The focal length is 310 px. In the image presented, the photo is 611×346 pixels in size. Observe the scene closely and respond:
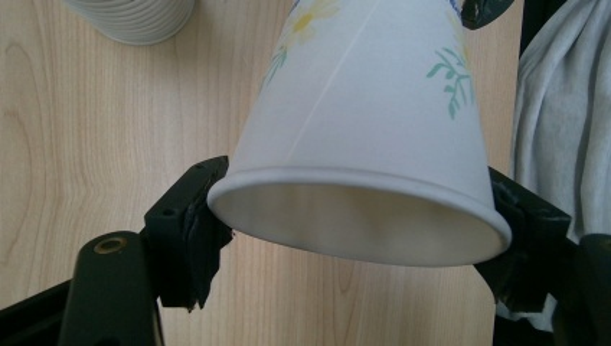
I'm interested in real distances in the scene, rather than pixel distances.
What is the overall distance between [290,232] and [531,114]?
0.239m

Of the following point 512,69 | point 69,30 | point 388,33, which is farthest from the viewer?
point 512,69

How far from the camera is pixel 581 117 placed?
0.228 meters

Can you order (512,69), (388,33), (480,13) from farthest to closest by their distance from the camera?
1. (512,69)
2. (480,13)
3. (388,33)

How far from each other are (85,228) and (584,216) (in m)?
0.354

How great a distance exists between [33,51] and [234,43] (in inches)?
4.89

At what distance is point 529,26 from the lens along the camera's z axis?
0.262 meters

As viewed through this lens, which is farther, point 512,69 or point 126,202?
point 512,69

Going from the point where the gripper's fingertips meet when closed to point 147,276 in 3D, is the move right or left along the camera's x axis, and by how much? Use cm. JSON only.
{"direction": "left", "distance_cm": 4.0}

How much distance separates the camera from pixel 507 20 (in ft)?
0.780

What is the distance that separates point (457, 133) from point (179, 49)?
0.199 m

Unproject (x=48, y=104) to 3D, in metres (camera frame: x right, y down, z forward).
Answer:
(-0.164, -0.044, 0.198)

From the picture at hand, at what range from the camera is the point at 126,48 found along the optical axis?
0.664ft

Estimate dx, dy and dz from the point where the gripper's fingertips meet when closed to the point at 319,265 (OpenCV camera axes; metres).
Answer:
(0.000, 0.065, 0.114)

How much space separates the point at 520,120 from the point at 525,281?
22.3 centimetres

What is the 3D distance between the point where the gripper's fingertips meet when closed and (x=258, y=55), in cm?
13.7

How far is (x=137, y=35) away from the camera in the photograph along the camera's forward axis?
18.9cm

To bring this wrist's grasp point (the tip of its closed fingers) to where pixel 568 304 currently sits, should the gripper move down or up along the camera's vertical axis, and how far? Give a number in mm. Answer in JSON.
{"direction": "down", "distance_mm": 26}

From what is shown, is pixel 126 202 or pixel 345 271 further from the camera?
pixel 345 271

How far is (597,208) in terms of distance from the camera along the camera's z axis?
227 millimetres

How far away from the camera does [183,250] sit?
0.230 ft

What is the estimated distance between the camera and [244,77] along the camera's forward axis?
21.3 cm

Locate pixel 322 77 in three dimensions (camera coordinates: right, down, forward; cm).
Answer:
(0.3, -1.9, 6.2)

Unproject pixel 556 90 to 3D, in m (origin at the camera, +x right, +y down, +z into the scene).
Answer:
(0.191, -0.063, 0.236)

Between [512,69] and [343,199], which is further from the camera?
[512,69]

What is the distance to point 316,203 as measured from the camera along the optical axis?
4.27 inches

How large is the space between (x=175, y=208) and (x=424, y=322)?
0.764 feet
